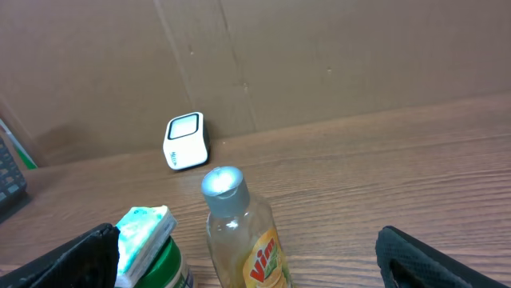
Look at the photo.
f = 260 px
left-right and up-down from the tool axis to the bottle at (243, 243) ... left: 0.007 meters; down: 0.072 meters
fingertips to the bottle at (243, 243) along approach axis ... 0.067 meters
